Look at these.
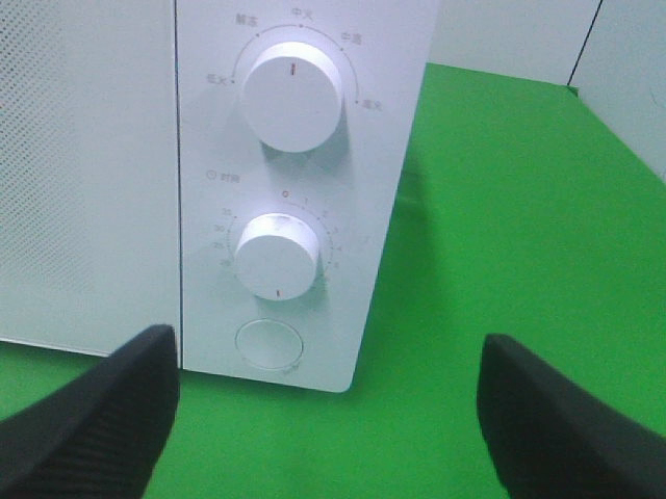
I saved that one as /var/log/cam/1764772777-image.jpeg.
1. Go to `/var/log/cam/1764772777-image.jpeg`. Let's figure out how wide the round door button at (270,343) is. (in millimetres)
34 millimetres.
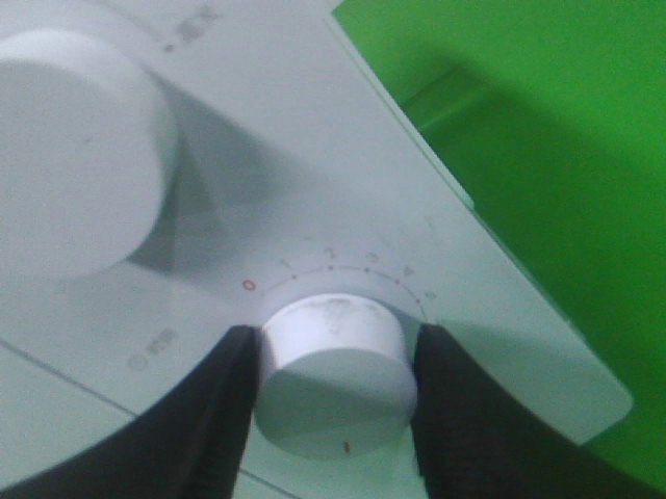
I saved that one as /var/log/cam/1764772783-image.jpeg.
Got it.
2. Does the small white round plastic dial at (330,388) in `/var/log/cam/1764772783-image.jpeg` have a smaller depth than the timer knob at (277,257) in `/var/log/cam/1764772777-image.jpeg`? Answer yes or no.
Yes.
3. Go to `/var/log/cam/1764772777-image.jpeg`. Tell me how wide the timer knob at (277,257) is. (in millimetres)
35 millimetres.
